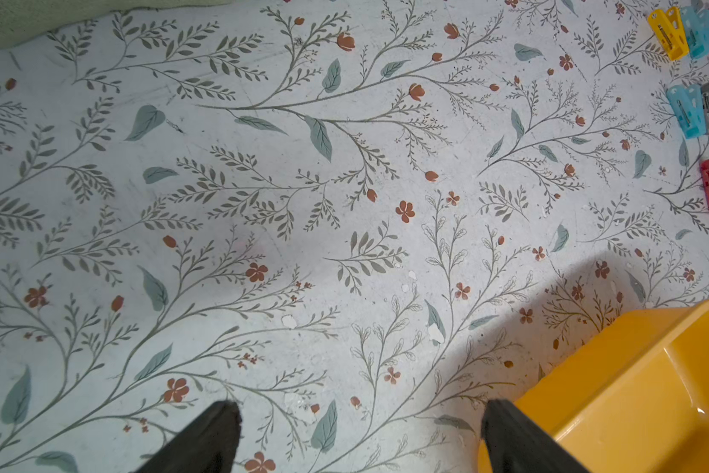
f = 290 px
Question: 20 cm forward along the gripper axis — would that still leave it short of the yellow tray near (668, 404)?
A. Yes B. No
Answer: B

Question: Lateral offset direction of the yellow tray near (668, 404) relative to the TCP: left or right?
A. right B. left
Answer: A

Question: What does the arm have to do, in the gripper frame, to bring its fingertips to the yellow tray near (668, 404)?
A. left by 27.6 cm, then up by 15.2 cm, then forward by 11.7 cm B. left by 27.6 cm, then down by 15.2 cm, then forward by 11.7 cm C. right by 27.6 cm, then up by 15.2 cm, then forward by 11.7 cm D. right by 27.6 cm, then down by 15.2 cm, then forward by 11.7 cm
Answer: D

